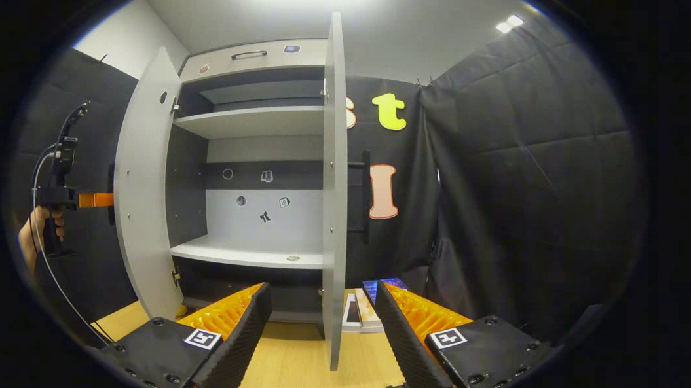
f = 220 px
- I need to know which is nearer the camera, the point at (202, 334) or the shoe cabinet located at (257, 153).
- The point at (202, 334).
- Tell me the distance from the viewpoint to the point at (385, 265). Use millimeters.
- 1092 millimeters.
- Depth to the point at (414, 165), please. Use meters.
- 1.119 meters.
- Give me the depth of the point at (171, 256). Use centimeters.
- 43.6 centimeters.
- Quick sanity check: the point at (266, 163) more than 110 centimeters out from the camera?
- No.
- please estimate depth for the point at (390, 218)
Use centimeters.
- 110.0 centimeters.
